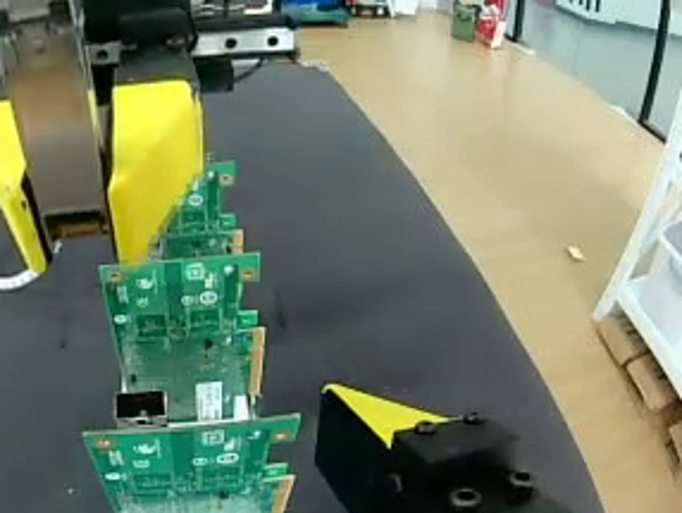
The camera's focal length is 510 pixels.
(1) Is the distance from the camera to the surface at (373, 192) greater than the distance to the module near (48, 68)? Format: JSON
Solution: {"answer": true}
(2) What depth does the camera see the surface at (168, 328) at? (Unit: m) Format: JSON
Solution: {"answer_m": 0.21}
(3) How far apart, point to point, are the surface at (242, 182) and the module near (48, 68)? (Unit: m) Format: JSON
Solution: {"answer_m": 0.45}
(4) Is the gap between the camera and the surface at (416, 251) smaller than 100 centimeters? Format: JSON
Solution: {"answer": true}
